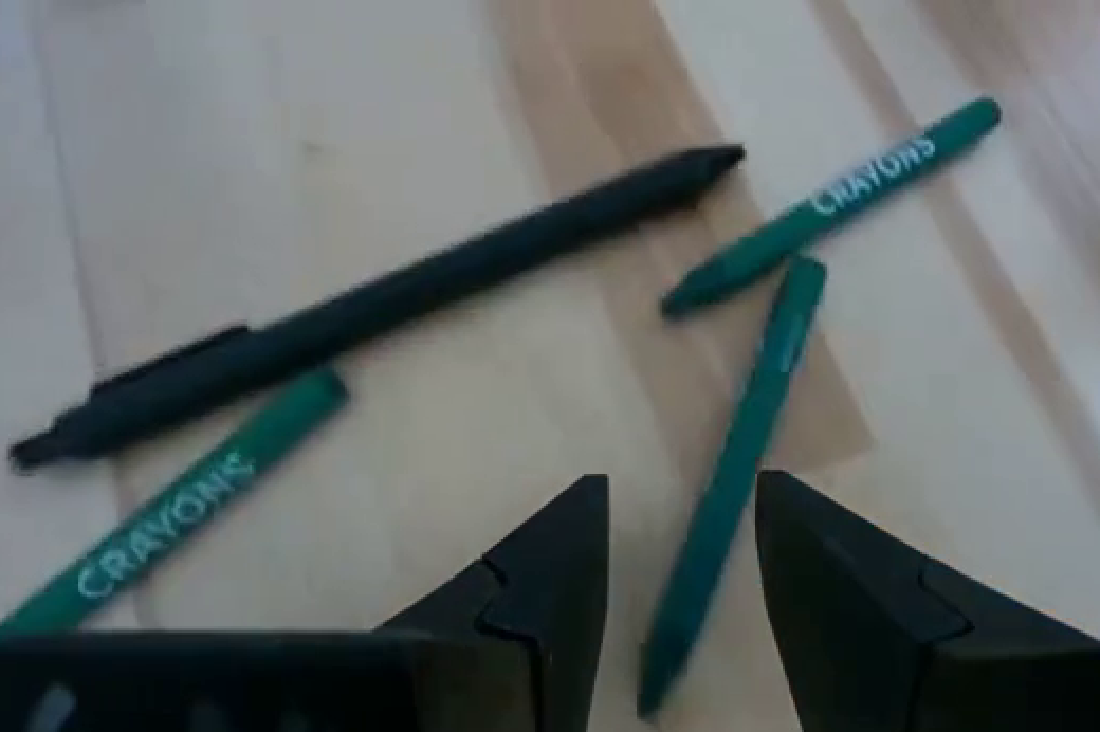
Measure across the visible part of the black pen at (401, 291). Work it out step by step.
Actual size ≈ 14.8 cm
Edges: (11, 458), (739, 147)
Size in the image = √((739 − 11)² + (458 − 147)²) = 792 px
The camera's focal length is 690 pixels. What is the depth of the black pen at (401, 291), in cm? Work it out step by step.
Distance from the camera = focal length × actual size ÷ size in the image = 690 × 14.8 ÷ 792 = 12.9 cm
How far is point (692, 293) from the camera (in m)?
0.135
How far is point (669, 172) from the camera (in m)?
0.143
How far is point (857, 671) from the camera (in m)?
0.070
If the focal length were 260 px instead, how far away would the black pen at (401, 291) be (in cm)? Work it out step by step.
Distance from the camera = focal length × actual size ÷ size in the image = 260 × 14.8 ÷ 792 = 4.9 cm
